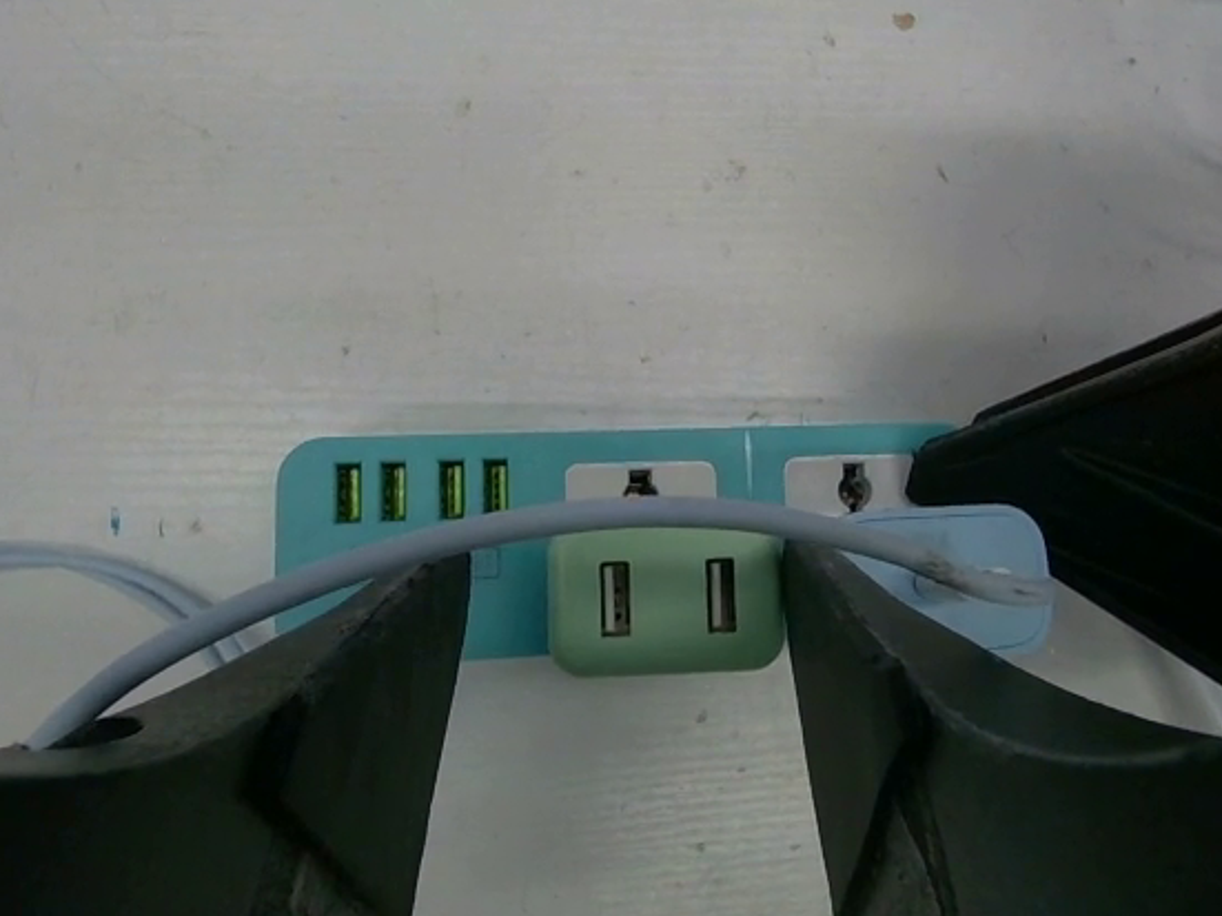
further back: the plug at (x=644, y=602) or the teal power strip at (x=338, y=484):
the teal power strip
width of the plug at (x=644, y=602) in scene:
1 inch
